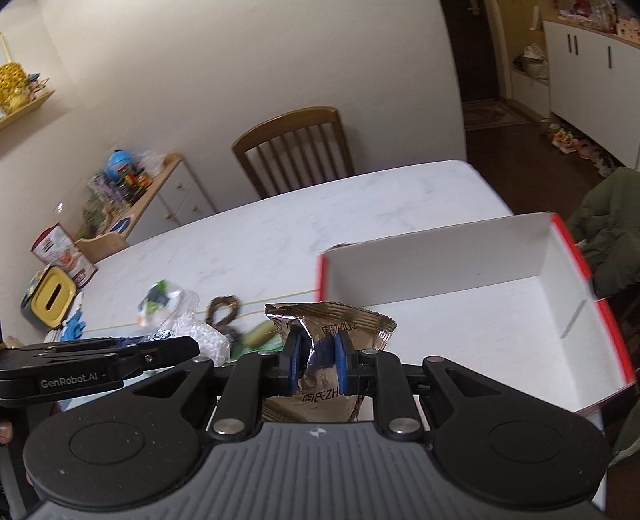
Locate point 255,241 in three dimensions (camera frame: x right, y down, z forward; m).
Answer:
(-0.124, -0.051, 0.584)

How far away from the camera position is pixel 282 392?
0.087 metres

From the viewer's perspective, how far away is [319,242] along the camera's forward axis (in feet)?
1.696

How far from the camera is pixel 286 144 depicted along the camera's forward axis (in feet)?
3.771

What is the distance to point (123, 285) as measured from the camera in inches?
26.42

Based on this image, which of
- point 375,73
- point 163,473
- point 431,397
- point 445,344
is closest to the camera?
point 163,473

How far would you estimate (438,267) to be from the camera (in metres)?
0.333

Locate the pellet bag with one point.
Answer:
(204, 338)

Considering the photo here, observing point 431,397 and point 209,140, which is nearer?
point 431,397

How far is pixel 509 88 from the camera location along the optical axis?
2.064 metres

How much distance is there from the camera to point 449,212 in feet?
1.515

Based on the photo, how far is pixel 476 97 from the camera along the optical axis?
7.531 ft

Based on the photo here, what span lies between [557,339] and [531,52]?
270.7 cm

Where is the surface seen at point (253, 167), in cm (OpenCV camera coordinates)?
(-27.3, -42.7, 121.2)

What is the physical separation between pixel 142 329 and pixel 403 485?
1.766ft

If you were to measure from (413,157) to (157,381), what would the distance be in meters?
1.402

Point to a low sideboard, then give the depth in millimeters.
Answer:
[168, 192], 1104 millimeters

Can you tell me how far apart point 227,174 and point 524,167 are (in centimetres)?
182.6

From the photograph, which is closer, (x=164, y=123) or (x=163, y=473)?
(x=163, y=473)
